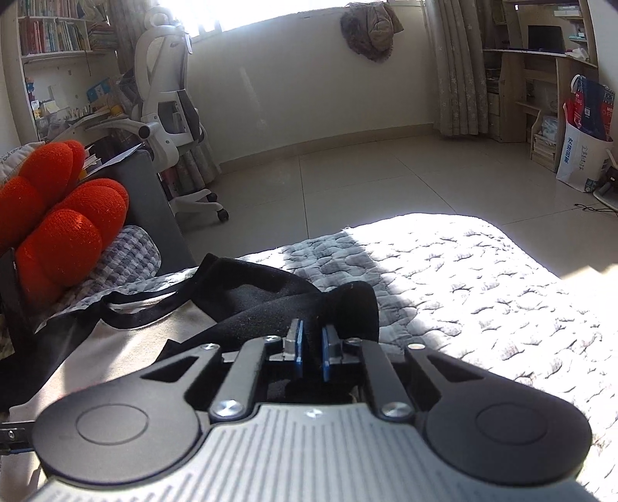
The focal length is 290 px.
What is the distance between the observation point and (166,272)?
0.686 meters

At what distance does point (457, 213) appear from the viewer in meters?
1.014

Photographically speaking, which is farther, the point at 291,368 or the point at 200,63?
the point at 200,63

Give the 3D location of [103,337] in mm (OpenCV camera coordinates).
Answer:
(-221, 86, 238)

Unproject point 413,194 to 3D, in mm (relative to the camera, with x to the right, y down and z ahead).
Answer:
(453, -277, 1201)

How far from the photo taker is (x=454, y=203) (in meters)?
1.078

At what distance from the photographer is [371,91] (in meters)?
1.750

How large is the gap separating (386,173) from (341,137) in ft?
2.168

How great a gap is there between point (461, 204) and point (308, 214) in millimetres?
653

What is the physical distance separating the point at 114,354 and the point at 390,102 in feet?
6.939

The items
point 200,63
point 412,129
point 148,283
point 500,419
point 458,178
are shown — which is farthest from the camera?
point 412,129

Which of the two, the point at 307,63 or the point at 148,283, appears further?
the point at 307,63

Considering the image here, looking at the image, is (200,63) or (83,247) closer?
(83,247)

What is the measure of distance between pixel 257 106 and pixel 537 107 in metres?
1.936

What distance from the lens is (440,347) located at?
6.88 inches

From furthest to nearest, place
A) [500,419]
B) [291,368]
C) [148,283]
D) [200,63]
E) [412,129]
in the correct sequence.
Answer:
1. [412,129]
2. [200,63]
3. [148,283]
4. [291,368]
5. [500,419]

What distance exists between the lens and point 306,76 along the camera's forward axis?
168.6 centimetres

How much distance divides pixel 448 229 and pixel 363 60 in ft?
6.221

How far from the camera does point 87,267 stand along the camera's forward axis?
0.363m

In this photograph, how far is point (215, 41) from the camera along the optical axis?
148.5cm

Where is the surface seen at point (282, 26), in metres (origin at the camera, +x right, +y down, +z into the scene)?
(-0.197, -1.557, 1.471)

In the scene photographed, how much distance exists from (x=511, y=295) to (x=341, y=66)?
1974mm

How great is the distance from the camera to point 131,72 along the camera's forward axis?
0.870 m
